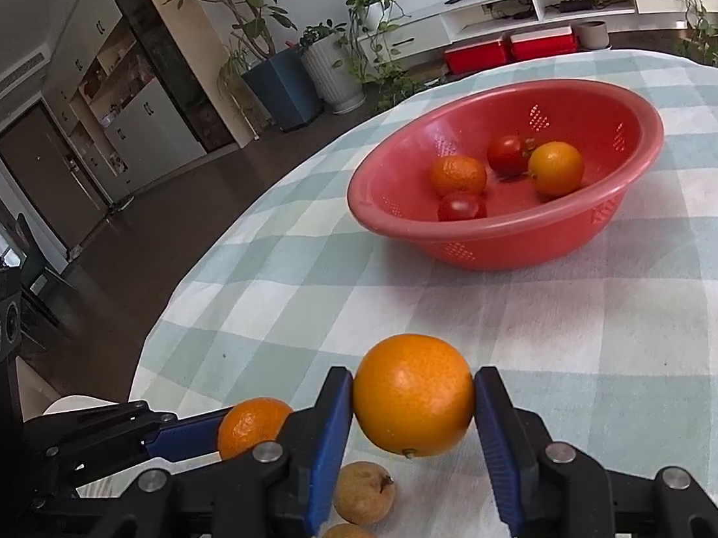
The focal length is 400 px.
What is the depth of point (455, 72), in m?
2.054
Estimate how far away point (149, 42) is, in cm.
233.2
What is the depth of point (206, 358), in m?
0.274
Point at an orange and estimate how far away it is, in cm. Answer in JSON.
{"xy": [411, 387], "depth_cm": 10.7}
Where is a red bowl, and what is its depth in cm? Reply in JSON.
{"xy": [618, 131], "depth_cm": 22.3}
